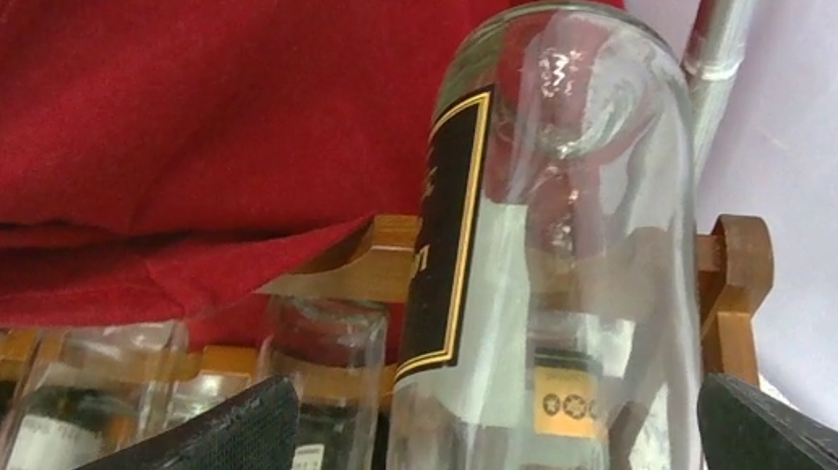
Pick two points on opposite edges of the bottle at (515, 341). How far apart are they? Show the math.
True size ≈ 7.7 cm
Endpoints: (402, 341), (697, 341)
Size in the image = 697 - 402 = 295 px
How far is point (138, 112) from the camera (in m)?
0.16
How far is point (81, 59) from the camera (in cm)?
14.5
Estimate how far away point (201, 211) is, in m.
0.19
